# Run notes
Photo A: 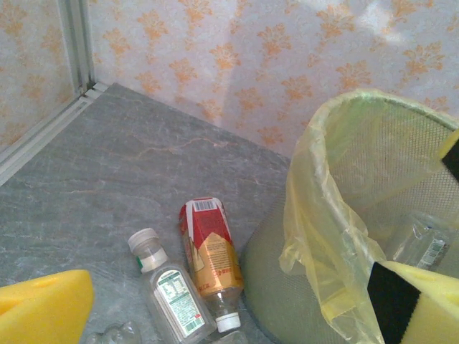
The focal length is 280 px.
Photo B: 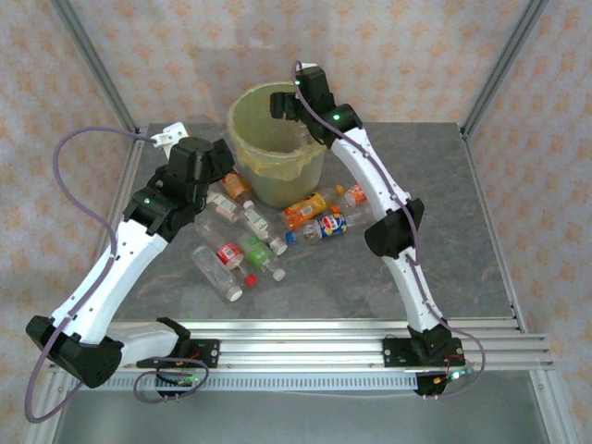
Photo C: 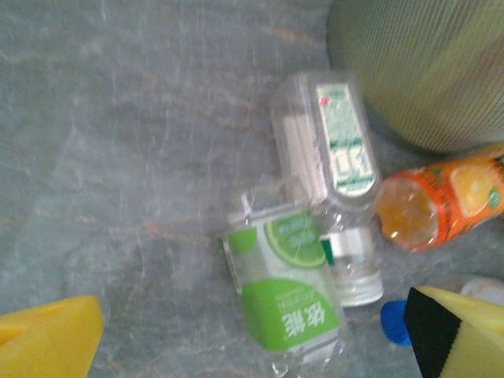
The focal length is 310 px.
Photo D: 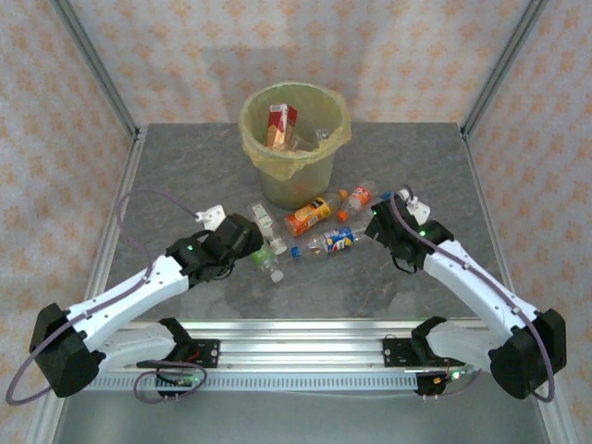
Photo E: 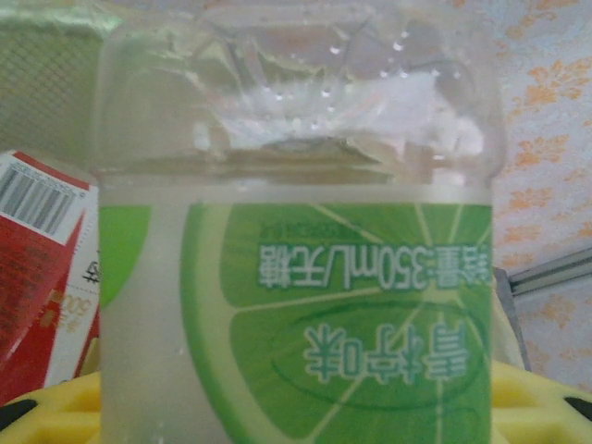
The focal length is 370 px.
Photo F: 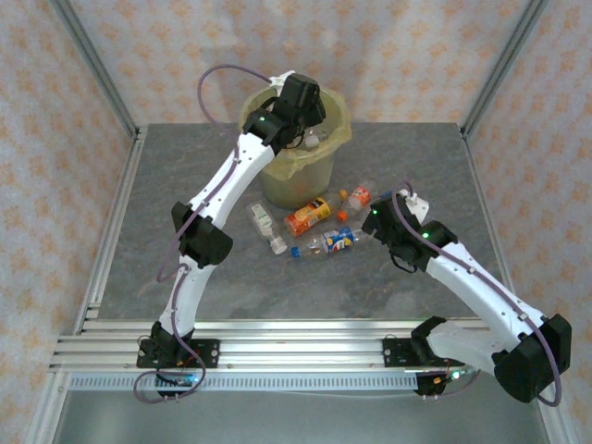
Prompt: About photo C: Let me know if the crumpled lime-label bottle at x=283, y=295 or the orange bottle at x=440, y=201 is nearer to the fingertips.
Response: Of the crumpled lime-label bottle at x=283, y=295 and the orange bottle at x=440, y=201, the one with less distance to the fingertips is the crumpled lime-label bottle.

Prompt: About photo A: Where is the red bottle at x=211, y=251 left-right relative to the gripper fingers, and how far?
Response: The off-center distance of the red bottle at x=211, y=251 from the gripper centerline is 24 millimeters to the left.

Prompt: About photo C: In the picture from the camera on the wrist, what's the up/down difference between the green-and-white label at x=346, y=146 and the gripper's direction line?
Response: On the wrist cam picture, the green-and-white label at x=346, y=146 is away from where the fingers aim, vertically, by 9 millimeters up.

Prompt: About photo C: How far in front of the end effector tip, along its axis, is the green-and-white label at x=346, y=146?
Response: Measured along the approach axis, the fingertips are short of the green-and-white label at x=346, y=146 by 129 millimeters.

